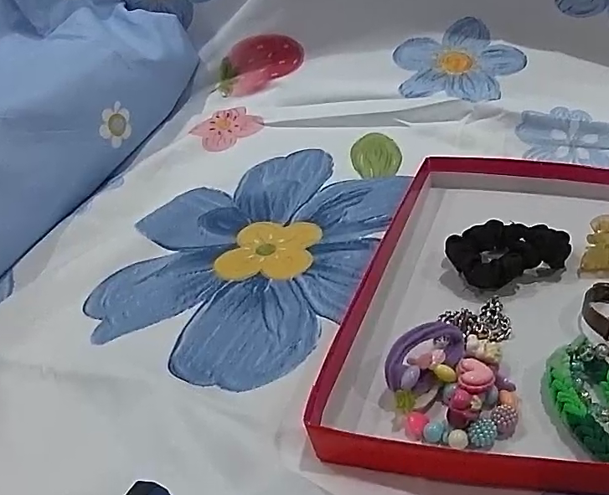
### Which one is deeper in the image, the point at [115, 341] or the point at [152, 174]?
The point at [152, 174].

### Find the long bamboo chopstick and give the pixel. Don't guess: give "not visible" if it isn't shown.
not visible

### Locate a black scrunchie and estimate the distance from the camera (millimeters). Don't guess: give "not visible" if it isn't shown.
[504, 253], 331 millimeters

